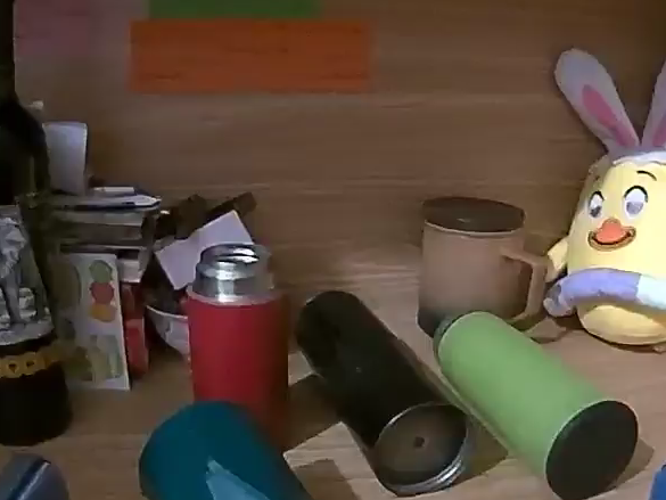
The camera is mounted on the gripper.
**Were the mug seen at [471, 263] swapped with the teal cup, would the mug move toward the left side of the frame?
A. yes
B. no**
A

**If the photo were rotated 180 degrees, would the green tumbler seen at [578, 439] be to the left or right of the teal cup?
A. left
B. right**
A

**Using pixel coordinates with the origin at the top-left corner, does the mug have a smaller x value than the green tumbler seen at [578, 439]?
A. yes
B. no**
A

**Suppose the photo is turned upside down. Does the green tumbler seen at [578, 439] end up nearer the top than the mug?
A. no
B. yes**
B

